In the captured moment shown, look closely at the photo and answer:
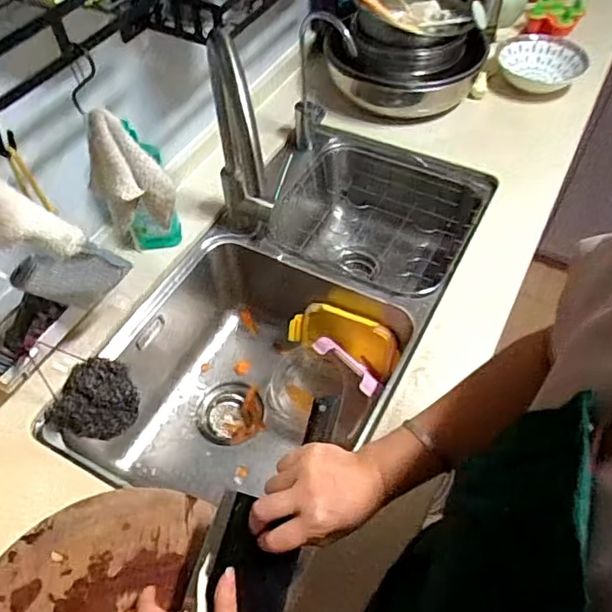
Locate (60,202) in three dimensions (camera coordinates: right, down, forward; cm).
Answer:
(-34.1, -14.4, 76.9)

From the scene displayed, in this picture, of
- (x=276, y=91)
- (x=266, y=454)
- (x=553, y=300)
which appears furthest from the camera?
(x=553, y=300)

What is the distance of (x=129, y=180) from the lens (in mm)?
597

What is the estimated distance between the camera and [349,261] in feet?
3.559

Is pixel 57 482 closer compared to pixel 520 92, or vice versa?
pixel 57 482

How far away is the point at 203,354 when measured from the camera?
972 millimetres

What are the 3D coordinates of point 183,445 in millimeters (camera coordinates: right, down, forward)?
(-194, 221, 876)

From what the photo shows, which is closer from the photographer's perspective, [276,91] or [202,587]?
[202,587]

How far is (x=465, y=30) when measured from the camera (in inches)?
37.38

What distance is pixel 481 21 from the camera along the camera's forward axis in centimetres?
96.1

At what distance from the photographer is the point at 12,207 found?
0.472 metres

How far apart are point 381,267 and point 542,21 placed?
60.4cm

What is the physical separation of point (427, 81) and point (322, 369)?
52.5cm

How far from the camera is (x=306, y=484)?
1.527 feet

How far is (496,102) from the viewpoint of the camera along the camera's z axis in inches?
40.74

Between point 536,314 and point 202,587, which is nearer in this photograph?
point 202,587

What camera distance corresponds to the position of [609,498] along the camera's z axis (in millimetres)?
279

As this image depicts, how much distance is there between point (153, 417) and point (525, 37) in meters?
0.993

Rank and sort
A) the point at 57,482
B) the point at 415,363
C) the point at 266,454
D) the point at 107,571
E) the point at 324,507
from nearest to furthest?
1. the point at 324,507
2. the point at 107,571
3. the point at 57,482
4. the point at 415,363
5. the point at 266,454

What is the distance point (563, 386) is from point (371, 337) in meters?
0.562

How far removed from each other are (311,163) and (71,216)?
426mm

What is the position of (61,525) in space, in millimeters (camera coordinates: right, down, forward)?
(-256, 230, 582)

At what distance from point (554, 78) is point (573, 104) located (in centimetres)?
7.1
